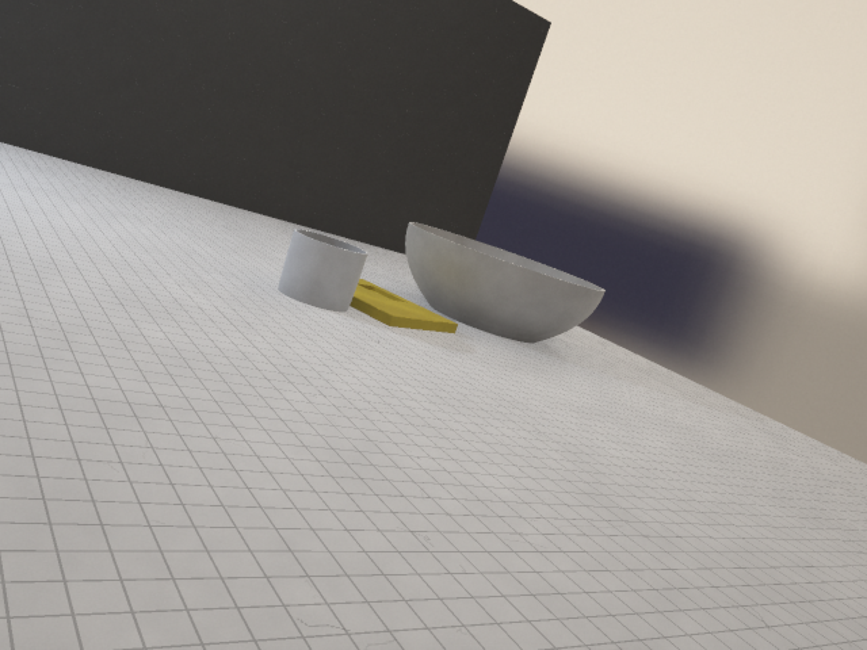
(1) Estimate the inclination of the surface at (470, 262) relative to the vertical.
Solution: approx. 9 deg
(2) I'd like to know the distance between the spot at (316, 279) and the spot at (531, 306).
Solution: approx. 26.9 cm
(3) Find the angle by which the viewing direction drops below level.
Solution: approx. 9 deg
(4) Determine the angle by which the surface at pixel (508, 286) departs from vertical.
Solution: approx. 17 deg
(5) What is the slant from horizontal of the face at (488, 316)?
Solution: approx. 45 deg
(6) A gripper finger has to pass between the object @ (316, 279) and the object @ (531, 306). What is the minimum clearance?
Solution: approx. 13.4 cm
